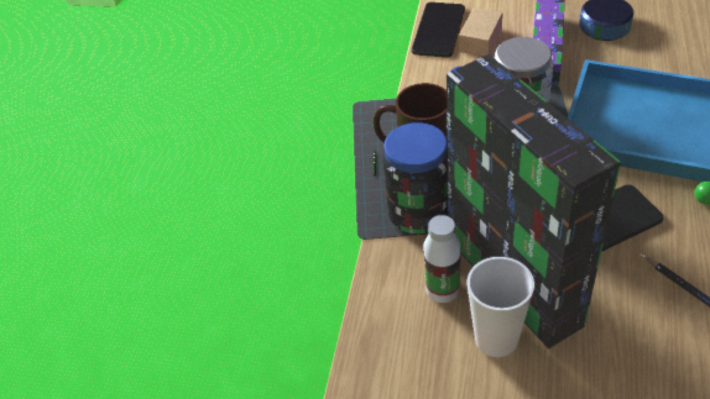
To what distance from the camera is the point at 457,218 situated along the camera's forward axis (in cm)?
99.7

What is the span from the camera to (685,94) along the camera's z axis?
47.17 inches

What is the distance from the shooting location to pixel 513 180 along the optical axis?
2.693 feet

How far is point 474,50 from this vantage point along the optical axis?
1.31 m

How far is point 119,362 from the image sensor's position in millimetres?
1796

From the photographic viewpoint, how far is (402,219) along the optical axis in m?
1.05

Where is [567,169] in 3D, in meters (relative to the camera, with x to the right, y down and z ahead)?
(0.198, -0.028, 0.737)

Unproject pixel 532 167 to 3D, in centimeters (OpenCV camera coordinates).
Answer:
(17.4, -3.2, 77.5)

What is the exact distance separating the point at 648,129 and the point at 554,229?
45.3 centimetres

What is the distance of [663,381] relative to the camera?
88.6 centimetres

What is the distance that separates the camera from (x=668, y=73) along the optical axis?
1.20 metres

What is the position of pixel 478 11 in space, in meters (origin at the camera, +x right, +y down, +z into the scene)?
(0.207, -0.315, 1.341)

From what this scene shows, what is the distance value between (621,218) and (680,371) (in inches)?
9.06

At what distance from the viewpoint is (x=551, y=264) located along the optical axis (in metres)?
0.83

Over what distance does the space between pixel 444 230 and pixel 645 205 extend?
1.059 feet

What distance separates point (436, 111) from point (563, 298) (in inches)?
14.89

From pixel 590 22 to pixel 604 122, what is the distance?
21.6cm
